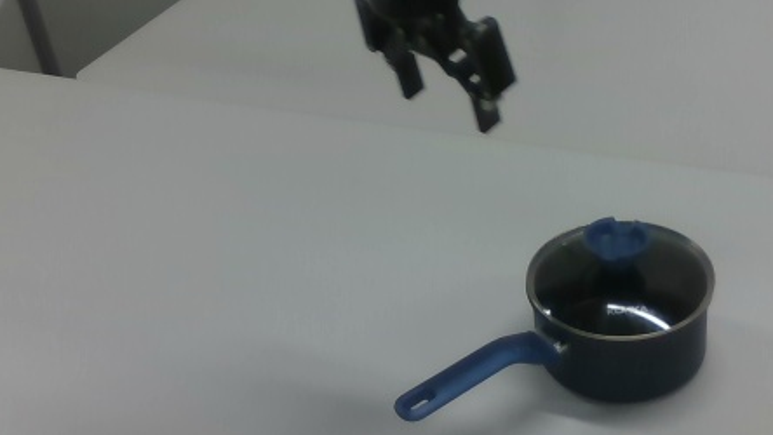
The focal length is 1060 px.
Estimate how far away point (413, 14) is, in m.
0.780
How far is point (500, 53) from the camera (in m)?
0.791
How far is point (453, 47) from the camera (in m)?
0.810
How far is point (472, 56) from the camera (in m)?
0.784
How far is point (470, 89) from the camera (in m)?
0.815
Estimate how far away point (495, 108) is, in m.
0.833
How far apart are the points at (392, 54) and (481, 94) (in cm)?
9.7
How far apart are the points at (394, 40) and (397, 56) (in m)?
0.032
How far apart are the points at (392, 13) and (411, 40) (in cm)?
5.8
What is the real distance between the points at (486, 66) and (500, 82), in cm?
2.3
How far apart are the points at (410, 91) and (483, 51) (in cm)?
13.9
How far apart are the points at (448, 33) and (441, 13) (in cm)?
1.8
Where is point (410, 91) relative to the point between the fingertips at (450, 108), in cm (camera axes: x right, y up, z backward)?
-3.3, 1.7, -2.4
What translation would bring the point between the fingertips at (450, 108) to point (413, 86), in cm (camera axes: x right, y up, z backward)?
-3.0, 2.1, -2.4
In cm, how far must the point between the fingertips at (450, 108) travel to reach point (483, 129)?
5.1
